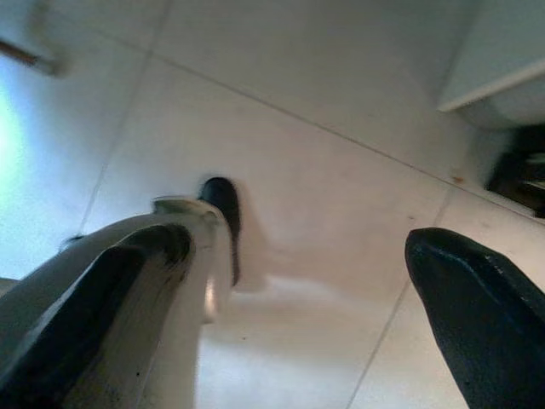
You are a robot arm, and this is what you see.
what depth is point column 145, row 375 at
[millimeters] 76
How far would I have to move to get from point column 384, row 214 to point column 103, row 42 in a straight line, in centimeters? 55.2
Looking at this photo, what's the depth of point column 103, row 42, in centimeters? 56.8
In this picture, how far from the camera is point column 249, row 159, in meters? 0.586
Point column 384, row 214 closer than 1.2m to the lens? yes
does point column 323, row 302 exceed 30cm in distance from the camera yes
